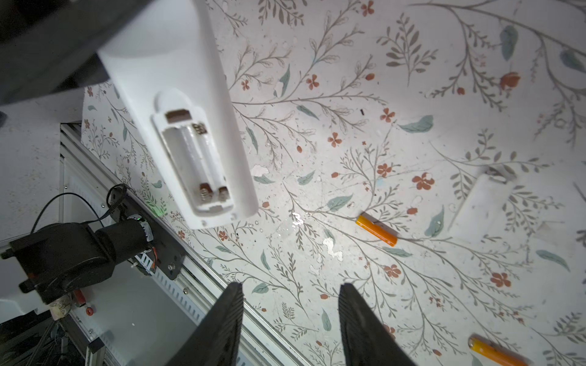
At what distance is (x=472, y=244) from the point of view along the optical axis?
18.9 cm

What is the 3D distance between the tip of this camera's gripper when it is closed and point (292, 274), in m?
0.19

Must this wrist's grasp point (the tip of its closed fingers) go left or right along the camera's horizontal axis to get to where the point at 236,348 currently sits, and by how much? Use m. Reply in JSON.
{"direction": "left", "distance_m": 0.023}

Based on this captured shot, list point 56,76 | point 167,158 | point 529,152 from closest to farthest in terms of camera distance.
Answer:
point 56,76, point 167,158, point 529,152

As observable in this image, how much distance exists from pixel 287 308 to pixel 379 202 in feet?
0.63

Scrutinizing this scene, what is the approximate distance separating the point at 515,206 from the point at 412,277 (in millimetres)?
106

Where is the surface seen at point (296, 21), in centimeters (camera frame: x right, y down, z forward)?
(0.5, -15.5, 21.6)

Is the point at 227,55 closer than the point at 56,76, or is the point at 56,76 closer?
the point at 56,76

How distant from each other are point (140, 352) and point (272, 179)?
564 mm

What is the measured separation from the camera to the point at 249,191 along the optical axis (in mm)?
131

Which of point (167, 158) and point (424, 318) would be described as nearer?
point (167, 158)

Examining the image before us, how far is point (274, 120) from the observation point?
246 millimetres

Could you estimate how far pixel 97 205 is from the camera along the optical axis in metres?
0.45

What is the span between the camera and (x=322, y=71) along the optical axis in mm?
215

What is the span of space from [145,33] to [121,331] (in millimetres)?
709

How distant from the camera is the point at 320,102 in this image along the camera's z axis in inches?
8.69

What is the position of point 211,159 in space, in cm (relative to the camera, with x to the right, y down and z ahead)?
(-4.8, -1.0, 12.2)

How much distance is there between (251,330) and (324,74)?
14.22 inches

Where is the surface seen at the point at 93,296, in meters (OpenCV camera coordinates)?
(-0.534, 0.301, 0.550)

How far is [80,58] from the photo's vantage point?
0.08 meters

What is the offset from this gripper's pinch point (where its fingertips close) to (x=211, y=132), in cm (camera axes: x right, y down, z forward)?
(-4.0, -7.2, 1.1)

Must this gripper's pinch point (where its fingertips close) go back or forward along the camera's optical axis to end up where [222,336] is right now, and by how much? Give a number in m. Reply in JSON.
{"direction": "back", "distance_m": 0.025}

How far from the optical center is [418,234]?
20.5 centimetres

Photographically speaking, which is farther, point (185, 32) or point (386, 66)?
point (386, 66)

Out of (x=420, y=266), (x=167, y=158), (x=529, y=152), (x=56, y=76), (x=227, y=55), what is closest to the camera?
(x=56, y=76)

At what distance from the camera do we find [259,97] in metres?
0.25
